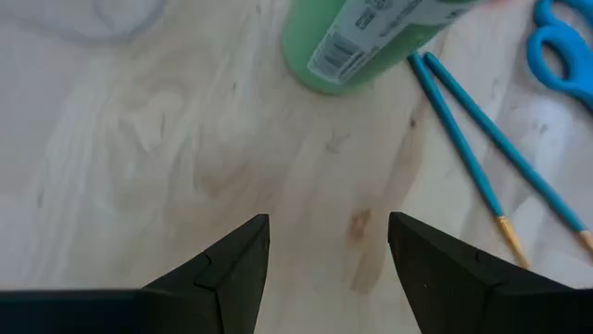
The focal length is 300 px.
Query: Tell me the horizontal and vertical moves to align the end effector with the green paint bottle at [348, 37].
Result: 0.6 centimetres right, 6.2 centimetres up.
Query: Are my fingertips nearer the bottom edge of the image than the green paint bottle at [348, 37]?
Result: Yes.
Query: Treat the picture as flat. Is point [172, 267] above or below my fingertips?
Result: Below.
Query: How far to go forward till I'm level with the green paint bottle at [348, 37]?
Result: 0.9 centimetres.
